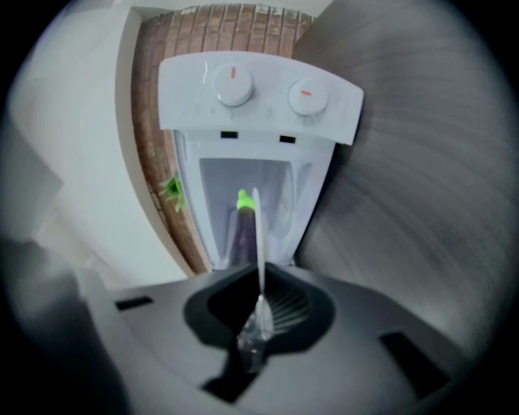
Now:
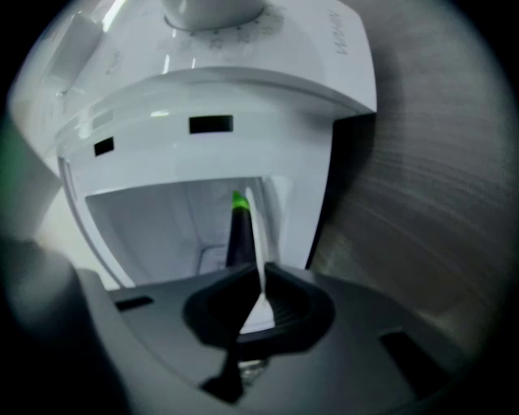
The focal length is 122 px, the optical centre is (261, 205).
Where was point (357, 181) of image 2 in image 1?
[343, 171]
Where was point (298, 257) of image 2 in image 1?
[311, 207]
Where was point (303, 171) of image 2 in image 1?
[321, 163]
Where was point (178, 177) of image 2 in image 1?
[273, 157]
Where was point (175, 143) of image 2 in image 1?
[276, 143]
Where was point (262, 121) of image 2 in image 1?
[310, 141]
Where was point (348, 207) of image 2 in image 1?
[338, 182]
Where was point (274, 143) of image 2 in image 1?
[312, 150]
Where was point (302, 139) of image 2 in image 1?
[323, 150]
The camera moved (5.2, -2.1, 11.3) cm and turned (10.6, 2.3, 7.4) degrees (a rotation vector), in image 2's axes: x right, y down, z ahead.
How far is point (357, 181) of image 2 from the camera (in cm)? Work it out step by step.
Match in image 1: (343, 171)
Lens distortion: too large to triangulate
Estimated depth: about 7.0 cm
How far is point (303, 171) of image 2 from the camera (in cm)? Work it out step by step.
Match in image 1: (321, 163)
Lens distortion: too large to triangulate
Estimated depth: about 8.2 cm
